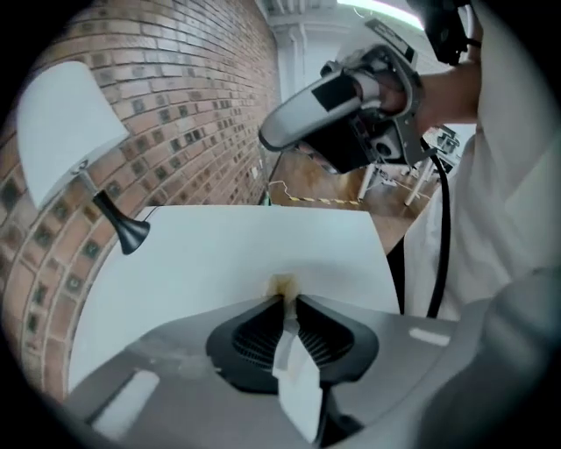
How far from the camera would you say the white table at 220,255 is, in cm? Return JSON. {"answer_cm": 18.4}
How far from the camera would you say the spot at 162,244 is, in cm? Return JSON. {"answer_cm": 20.2}
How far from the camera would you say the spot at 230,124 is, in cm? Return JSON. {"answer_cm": 70.1}
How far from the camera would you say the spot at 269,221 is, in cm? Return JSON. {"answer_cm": 22.4}
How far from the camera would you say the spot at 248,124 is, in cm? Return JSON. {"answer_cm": 93.9}
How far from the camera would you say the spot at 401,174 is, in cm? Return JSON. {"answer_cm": 191.8}
